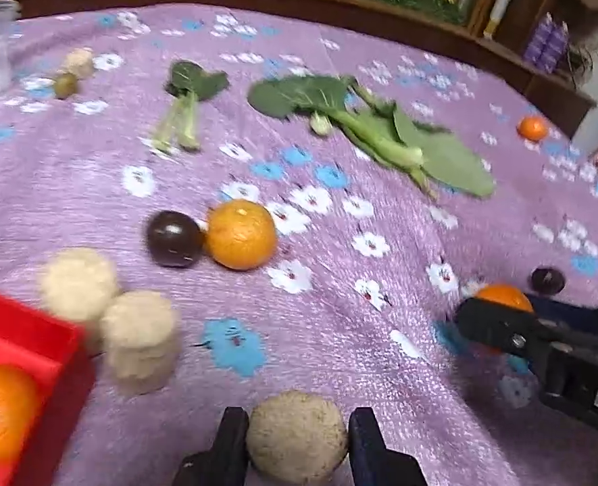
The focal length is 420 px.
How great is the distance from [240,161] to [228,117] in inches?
2.47

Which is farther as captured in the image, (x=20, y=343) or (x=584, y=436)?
(x=584, y=436)

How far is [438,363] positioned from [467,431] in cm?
3.8

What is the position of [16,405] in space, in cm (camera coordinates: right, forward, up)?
(-8.5, 9.6, -4.5)

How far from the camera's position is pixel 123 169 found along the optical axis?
0.226m

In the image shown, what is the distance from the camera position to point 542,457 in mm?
152

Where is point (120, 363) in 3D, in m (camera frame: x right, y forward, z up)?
(-0.061, 0.127, -0.039)

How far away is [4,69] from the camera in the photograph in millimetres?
283

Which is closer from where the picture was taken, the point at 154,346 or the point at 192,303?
the point at 154,346

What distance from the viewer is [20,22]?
43.4 centimetres

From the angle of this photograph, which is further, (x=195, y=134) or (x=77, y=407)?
(x=195, y=134)

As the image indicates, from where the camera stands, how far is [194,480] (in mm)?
80

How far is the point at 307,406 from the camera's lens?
114 mm

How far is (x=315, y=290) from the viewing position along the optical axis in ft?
0.640

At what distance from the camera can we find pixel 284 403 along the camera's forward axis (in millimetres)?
115

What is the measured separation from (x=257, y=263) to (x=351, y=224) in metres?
0.071

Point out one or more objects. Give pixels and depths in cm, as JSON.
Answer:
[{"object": "beige round", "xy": [296, 450], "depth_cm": 10.5}]
